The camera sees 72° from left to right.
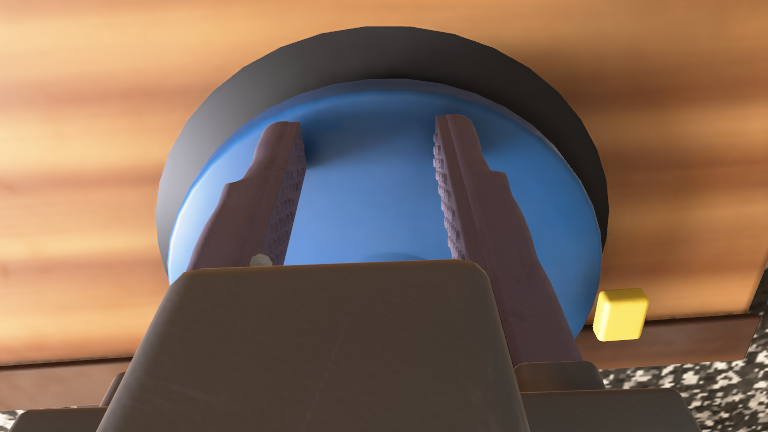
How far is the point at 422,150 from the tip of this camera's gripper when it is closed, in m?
0.018

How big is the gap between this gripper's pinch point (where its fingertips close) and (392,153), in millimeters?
9

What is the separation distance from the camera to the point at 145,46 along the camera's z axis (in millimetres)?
183

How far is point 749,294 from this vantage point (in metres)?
0.253

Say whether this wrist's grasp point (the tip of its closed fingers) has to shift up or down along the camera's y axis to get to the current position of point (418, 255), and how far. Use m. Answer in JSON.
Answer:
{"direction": "down", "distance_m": 0.037}

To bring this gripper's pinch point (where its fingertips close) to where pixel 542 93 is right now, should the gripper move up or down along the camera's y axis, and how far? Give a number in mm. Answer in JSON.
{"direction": "up", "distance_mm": 22}

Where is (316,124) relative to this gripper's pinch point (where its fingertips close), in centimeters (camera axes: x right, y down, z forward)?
(-1.7, -0.6, 0.0)

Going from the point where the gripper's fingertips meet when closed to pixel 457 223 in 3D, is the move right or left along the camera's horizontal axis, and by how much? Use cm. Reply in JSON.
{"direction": "right", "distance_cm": 2.1}

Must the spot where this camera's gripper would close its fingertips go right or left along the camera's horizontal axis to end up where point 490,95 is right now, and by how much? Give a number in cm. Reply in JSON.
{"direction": "right", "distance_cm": 4.4}

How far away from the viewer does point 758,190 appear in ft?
0.726

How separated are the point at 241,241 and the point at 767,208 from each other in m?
0.227

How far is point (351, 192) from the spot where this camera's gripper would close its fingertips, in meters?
0.019

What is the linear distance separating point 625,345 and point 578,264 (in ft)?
0.297

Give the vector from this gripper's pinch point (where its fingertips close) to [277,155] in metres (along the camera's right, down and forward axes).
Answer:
(-0.024, 0.007, -0.024)

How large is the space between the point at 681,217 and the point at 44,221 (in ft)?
0.886

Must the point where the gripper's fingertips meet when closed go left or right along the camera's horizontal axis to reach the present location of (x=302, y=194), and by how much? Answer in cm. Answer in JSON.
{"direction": "left", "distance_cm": 2.3}

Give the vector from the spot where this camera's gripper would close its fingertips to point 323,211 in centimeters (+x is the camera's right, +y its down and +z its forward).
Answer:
(-1.6, 2.2, 1.1)

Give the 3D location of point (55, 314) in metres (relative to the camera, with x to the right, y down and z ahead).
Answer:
(-0.154, 0.046, 0.246)

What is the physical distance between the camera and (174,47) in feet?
0.601

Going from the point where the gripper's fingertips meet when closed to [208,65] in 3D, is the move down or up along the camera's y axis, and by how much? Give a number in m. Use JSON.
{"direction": "up", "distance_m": 0.030}
